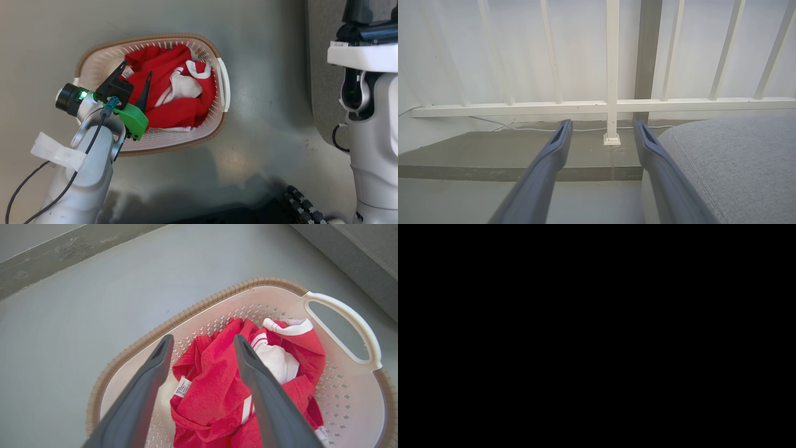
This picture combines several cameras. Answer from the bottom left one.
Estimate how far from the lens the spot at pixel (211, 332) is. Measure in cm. 22.8 centimeters
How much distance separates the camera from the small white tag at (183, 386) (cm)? 21.3 centimeters
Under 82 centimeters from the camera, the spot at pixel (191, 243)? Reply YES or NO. YES
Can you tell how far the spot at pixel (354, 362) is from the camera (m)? 0.174 meters
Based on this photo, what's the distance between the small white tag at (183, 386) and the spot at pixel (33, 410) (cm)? 30.4 centimeters
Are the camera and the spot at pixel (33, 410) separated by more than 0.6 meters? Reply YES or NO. NO
